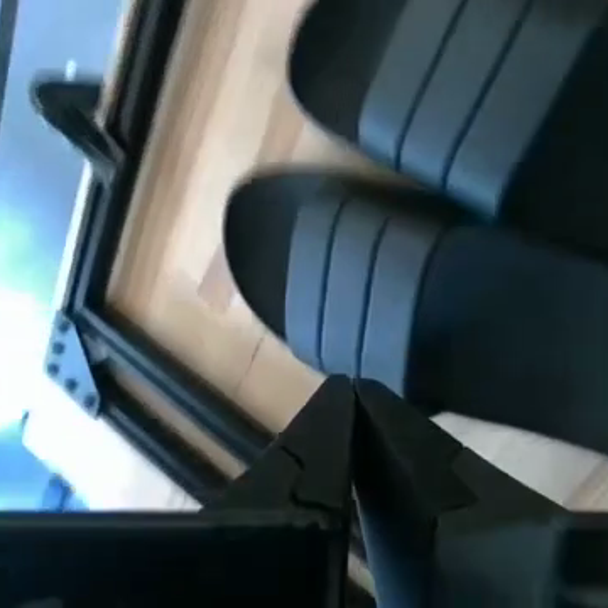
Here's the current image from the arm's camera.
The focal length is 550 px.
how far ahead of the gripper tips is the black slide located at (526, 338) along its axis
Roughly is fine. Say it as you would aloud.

Eleven centimetres

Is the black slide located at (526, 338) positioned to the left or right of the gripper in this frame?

Right

